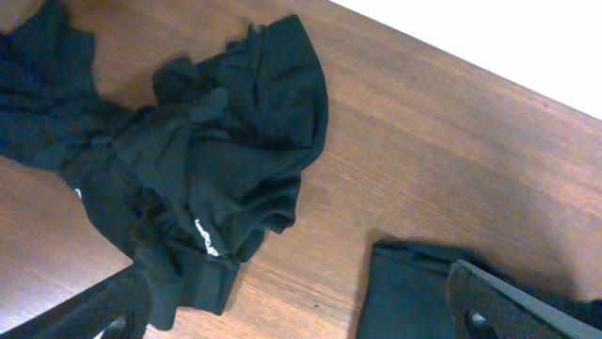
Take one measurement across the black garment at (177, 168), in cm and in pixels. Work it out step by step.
Real size ≈ 36.8 cm
Endpoints: (12, 158), (300, 177)
Size in the image = √((300 - 12)² + (177 - 158)²) = 289 px
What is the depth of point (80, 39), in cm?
43.7
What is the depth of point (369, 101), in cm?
44.6
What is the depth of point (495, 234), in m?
0.417
